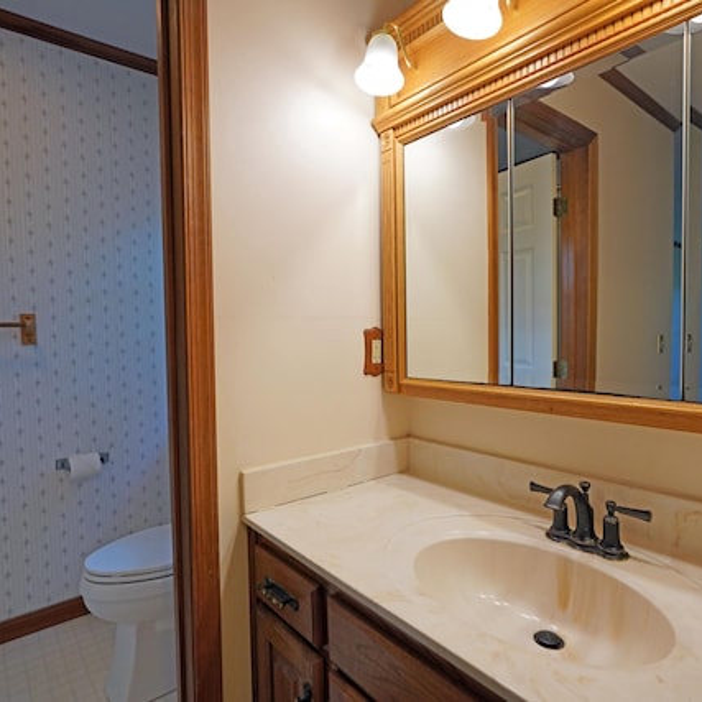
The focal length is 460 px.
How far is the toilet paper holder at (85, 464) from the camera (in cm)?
189.4
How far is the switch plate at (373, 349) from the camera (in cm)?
131.0
